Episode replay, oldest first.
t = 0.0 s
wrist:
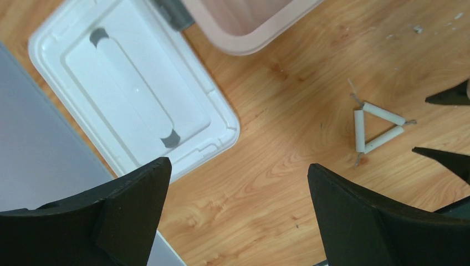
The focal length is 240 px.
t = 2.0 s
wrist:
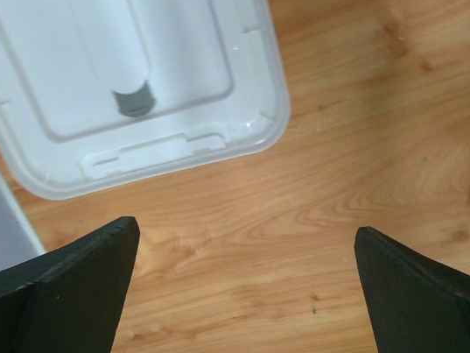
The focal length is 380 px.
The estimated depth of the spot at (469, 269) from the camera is 31.0 cm.
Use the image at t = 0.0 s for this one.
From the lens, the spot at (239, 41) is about 17.9 cm away.
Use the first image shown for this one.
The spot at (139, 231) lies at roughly 10.6 cm from the camera.
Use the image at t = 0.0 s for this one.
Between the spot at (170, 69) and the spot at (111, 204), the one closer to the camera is the spot at (111, 204).
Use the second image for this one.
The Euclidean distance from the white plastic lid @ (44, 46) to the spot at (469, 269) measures 37.9 cm.
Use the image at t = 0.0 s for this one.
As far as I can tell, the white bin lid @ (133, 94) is 36.1 cm from the camera.
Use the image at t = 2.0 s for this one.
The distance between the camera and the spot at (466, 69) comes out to 25.6 cm.
